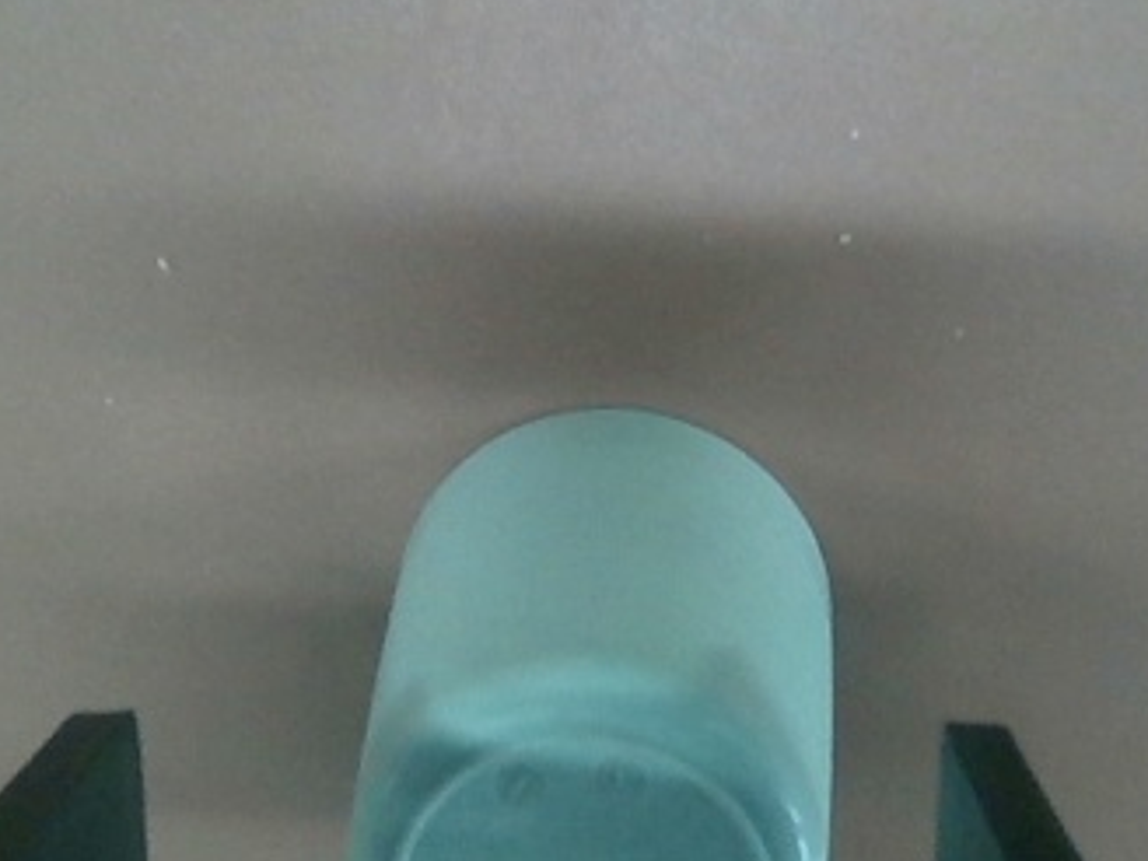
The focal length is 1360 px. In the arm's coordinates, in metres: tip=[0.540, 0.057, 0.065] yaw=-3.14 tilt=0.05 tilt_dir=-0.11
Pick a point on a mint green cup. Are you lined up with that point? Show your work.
Mint green cup: at (593, 768)
Spot straight below the gripper: (553, 757)
Gap right in the image ≈ 0.006 m
Gap up in the image ≈ 0.006 m
Image right, in the arm's axes = (cos(yaw), sin(yaw)) = (cos(-3.14), sin(-3.14)) = (-1.000, -0.002)
Image up, in the arm's axes = (-sin(yaw), cos(yaw)) = (0.002, -1.000)
Move = gap right × image right + gap up × image up = 0.006 × (-1.000, -0.002) + 0.006 × (0.002, -1.000) = (-0.006, -0.006) m
New position = tip + move = (0.540, 0.057) + (-0.006, -0.006) = (0.534, 0.051) m
Length of the move = √((-0.006)² + (-0.006)²) = 0.008 m
Lined up (within 0.02 m)? 0.008 < 0.02, so yes
